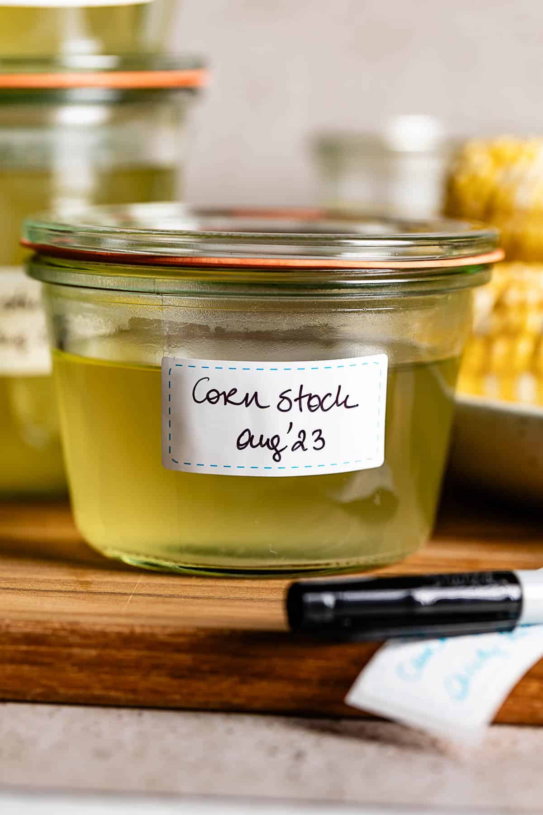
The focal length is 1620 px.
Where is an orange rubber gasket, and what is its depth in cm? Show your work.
Pixel: (264, 261)
Edge pixels: (20, 242), (502, 258)
Span in the image = sqrt((502 - 20)**2 + (258 - 242)**2) = 482 px
Actual span ~ 10.8 cm
Distance = focal length * actual span / span in the image = 1620 * 10.8 / 482 = 36.3 cm
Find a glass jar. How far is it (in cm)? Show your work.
Pixel: (255, 380)
Edge pixels: (54, 370), (451, 390)
Span in the image = sqrt((451 - 54)**2 + (390 - 370)**2) = 398 px
Actual span ~ 9.2 cm
Distance = focal length * actual span / span in the image = 1620 * 9.2 / 398 = 37.4 cm
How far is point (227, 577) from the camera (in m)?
0.39
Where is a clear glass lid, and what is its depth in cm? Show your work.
Pixel: (257, 239)
Edge pixels: (23, 232), (502, 252)
Span in the image = sqrt((502 - 23)**2 + (252 - 232)**2) = 479 px
Actual span ~ 11.0 cm
Distance = focal length * actual span / span in the image = 1620 * 11.0 / 479 = 37.2 cm
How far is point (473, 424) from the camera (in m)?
0.42
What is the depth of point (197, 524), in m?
0.38
